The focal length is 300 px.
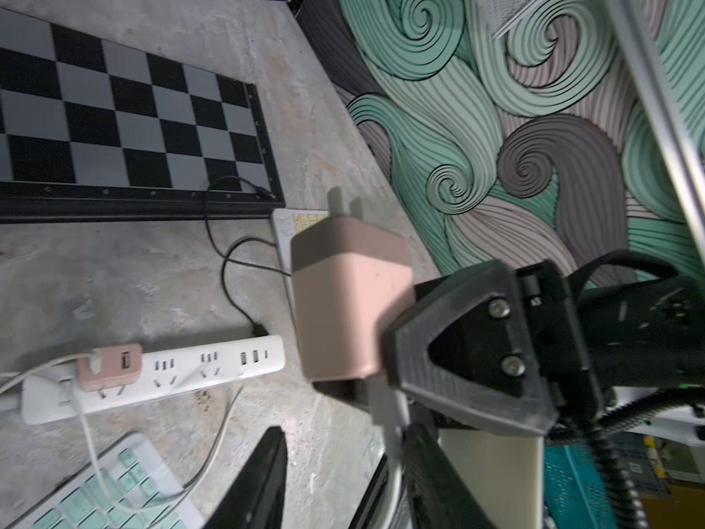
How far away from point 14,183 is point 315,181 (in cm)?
36.2

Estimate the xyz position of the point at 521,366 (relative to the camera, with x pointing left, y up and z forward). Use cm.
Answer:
(-6.5, -3.7, 11.5)

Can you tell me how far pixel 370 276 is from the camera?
89mm

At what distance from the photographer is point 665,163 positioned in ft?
1.612

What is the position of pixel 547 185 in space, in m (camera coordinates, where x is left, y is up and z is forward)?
(-0.378, 0.144, 0.588)

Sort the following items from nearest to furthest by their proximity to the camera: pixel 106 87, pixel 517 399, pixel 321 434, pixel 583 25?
pixel 517 399
pixel 106 87
pixel 321 434
pixel 583 25

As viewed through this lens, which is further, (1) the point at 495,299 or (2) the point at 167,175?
(2) the point at 167,175

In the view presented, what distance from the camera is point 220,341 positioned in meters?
0.349

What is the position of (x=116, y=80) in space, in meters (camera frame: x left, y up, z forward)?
(0.253, 0.185, 0.314)

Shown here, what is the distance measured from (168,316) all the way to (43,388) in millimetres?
110

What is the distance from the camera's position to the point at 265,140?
0.422m

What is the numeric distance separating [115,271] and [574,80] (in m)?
0.703

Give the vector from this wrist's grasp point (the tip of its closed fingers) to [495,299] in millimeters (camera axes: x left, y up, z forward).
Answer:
(-61, 38, 28)

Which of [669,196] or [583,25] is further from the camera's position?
[669,196]

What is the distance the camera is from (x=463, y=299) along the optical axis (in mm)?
108

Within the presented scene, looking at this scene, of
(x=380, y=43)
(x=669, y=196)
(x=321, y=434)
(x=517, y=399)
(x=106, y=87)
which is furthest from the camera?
(x=380, y=43)

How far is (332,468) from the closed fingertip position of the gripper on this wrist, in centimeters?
36.9

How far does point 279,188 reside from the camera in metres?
0.413

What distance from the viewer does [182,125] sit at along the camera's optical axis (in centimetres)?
34.8

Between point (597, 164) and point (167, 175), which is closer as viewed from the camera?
point (167, 175)

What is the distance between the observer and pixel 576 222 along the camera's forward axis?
59.3 cm

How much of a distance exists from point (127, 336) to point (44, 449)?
0.324 ft

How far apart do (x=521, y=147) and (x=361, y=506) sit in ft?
2.091

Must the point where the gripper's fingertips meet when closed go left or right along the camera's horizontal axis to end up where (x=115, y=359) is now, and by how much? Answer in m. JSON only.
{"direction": "left", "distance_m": 0.185}

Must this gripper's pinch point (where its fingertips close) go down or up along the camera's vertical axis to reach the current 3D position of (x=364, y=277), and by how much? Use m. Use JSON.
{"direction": "up", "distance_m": 0.048}

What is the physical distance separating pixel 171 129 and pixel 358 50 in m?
0.472

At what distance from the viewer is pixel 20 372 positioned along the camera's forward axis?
240 mm
